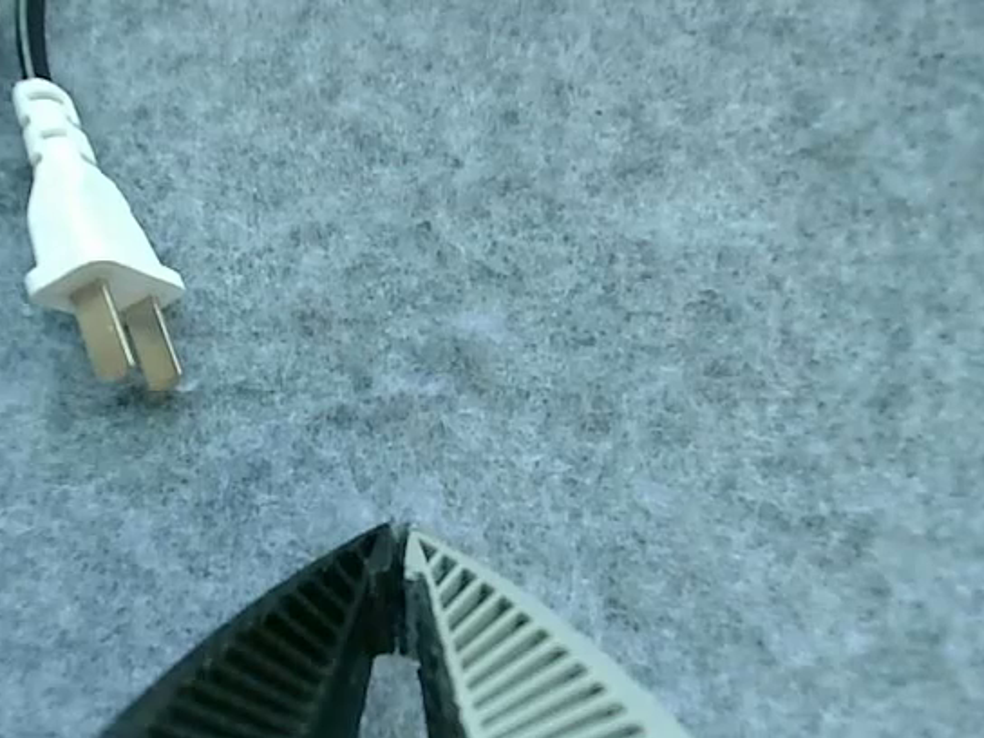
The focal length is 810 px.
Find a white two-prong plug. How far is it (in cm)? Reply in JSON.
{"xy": [98, 272], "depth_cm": 11.9}
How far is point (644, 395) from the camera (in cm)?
13.3
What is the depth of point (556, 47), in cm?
13.7
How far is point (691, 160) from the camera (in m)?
0.135
